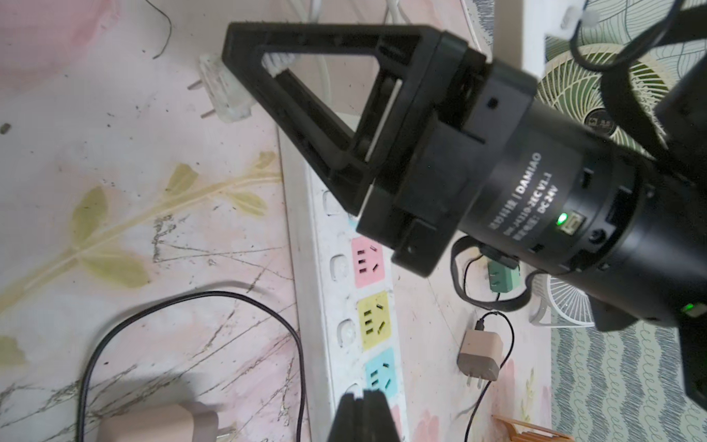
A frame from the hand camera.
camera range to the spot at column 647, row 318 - 5.0 in
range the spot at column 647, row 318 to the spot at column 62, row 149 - 10.0 in
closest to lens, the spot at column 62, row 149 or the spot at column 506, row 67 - the spot at column 506, row 67
